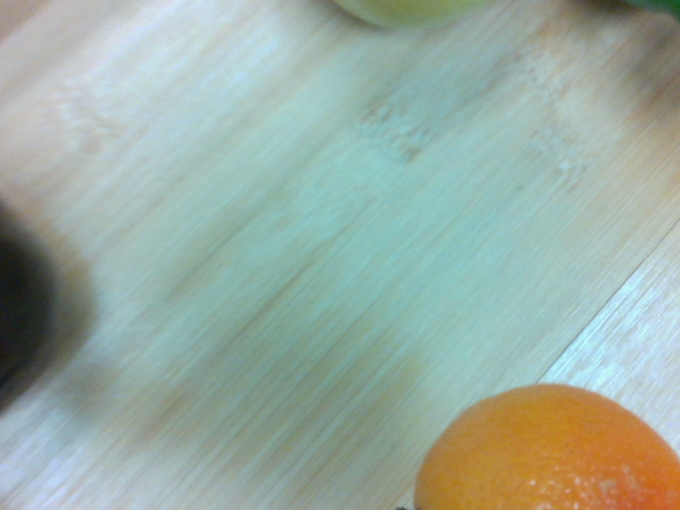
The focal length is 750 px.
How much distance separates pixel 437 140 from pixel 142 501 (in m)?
0.126

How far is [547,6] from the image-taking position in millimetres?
226

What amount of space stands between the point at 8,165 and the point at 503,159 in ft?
0.443

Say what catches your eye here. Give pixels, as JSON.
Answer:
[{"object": "tangerine", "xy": [562, 474]}]

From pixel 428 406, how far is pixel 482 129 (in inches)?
3.20

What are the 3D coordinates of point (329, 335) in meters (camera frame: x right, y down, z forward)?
(-0.003, 0.022, 0.207)

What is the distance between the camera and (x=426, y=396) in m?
0.210

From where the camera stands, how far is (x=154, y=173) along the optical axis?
203mm

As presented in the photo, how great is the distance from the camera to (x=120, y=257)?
0.200m

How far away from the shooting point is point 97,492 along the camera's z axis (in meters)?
0.193

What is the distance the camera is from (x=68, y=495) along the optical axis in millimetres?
192

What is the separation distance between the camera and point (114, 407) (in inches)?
7.73

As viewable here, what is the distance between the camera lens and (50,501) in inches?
7.51

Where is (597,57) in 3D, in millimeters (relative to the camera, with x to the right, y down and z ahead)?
(77, -59, 228)

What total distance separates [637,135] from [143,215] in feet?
0.481
